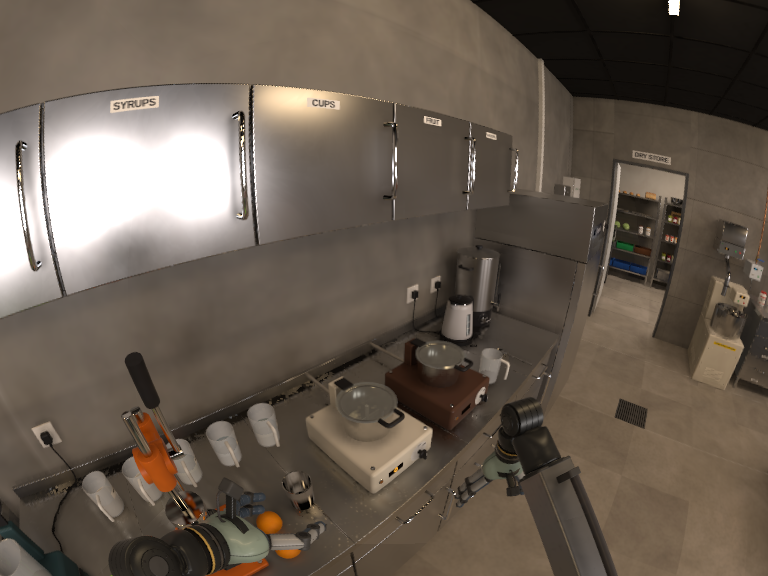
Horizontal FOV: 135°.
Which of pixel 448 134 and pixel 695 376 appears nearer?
pixel 448 134

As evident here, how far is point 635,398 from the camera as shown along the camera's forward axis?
2.21m

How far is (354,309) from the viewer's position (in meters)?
1.41

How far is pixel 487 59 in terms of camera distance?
64.87 inches

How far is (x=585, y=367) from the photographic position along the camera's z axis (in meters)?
2.74

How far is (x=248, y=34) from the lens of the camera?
0.74m

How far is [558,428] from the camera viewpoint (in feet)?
6.71

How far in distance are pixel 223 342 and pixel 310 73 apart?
3.188 ft

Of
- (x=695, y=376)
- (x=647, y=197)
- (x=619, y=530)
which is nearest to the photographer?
(x=619, y=530)

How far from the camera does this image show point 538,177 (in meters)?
2.58

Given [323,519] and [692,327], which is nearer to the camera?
[323,519]

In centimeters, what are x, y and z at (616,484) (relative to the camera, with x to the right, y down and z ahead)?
(151.1, 127.7, 146.6)

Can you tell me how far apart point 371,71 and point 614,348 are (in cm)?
361.8

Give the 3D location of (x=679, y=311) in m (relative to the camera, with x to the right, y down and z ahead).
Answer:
(3.626, 0.288, 2.835)

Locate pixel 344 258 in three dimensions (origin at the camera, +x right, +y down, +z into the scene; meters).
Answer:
(-0.158, -0.118, 1.294)

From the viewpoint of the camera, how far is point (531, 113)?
2.27 metres

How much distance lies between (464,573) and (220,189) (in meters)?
1.84

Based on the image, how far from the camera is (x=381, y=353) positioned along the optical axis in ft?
4.95

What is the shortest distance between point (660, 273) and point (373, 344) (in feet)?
20.51

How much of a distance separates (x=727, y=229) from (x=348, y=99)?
3890 mm

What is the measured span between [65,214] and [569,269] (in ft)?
6.58

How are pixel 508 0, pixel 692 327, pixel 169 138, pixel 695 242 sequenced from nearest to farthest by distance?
1. pixel 169 138
2. pixel 508 0
3. pixel 695 242
4. pixel 692 327
